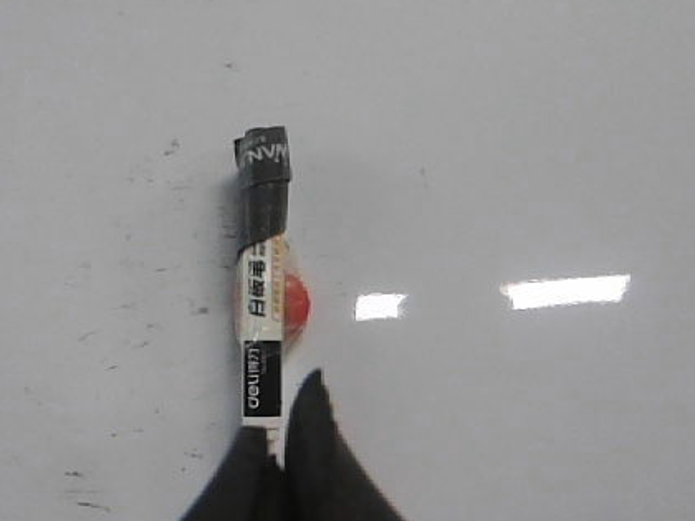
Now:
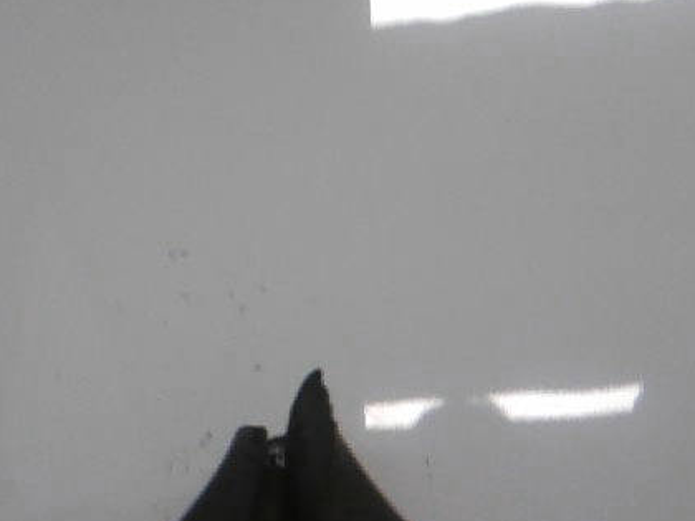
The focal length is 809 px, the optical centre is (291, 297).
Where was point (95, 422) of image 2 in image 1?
[34, 148]
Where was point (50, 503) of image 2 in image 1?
out of view
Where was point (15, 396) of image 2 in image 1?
out of view
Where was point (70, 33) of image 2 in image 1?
out of view
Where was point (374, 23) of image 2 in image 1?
out of view
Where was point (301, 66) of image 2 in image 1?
out of view
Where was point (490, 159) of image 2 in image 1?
out of view
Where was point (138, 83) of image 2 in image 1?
out of view
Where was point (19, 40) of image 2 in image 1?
out of view
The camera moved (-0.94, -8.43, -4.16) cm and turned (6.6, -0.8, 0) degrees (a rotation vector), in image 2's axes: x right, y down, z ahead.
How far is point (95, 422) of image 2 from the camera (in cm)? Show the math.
Match in image 1: (34, 148)
Lens distortion: small
With the camera's turn undone = (34, 148) rotated by (-6.6, 0.8, 0) degrees = (50, 243)
Shift in y = 243 - 422 = -179 px
Pixels from centre = 243 - 297 = -54 px
Depth = (focal length · move down - pixels from centre · move ahead) / shift = (809 · (-8.43) - (-54) · (-4.16)) / (-179) = (-6819.87 - 224.64) / (-179) = -7044.51 / (-179) = 39.4 cm
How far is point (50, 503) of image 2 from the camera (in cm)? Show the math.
Match in image 1: out of view, so can't triangulate
Depth ≈ 38.8 cm
